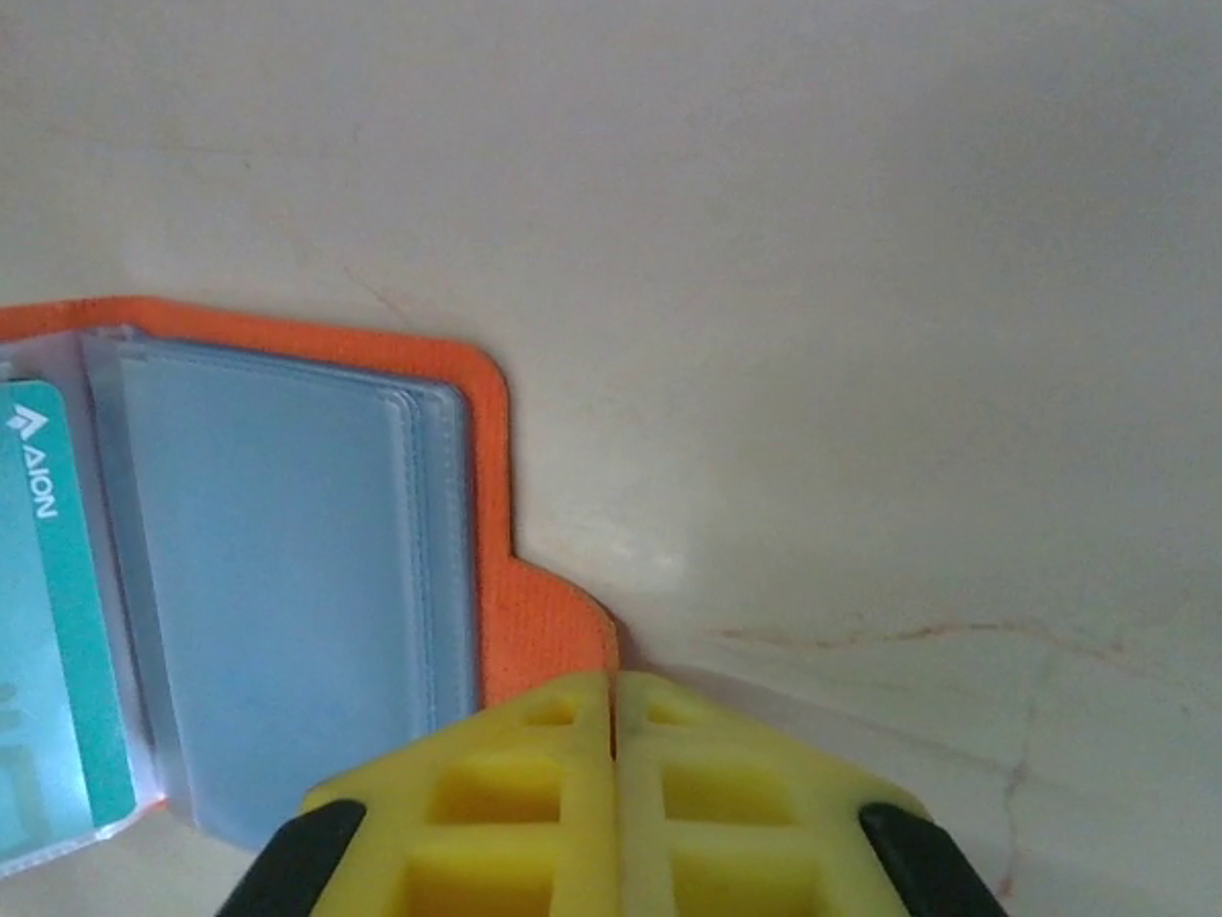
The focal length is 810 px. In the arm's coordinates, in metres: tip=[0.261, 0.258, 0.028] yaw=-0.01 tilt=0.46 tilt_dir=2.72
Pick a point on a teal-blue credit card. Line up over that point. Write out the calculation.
Teal-blue credit card: at (39, 748)
Going straight down, the gripper lands at: (661, 647)
Offset right in the picture: about -0.102 m
Offset up in the picture: about -0.032 m
Picture right, in the arm's axes = (cos(yaw), sin(yaw)) = (cos(-0.01), sin(-0.01)) = (1.000, -0.010)
Picture up, in the arm's axes = (-sin(yaw), cos(yaw)) = (0.010, 1.000)
Move = offset right * picture right + offset up * picture up = -0.102 * (1.000, -0.010) + (-0.032) * (0.010, 1.000) = (-0.102, -0.031) m
New position = tip + move = (0.261, 0.258) + (-0.102, -0.031) = (0.159, 0.227) m
Distance to move = sqrt((-0.102)^2 + (-0.031)^2) = 0.107 m
Lined up to begin with (within 0.02 m)? 0.107 >= 0.02, so no
